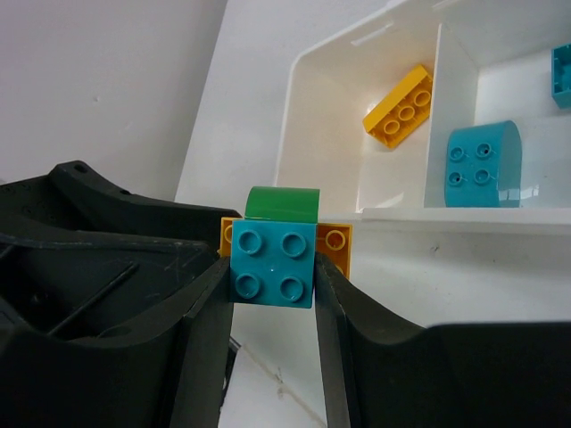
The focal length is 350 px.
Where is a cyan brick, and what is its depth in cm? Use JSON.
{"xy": [272, 263], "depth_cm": 12.8}
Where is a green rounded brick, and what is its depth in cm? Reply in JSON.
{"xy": [283, 203], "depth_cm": 15.2}
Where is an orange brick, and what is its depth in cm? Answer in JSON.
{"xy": [334, 245], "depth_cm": 15.7}
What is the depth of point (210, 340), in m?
0.096
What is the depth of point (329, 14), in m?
0.421
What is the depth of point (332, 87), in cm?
31.3
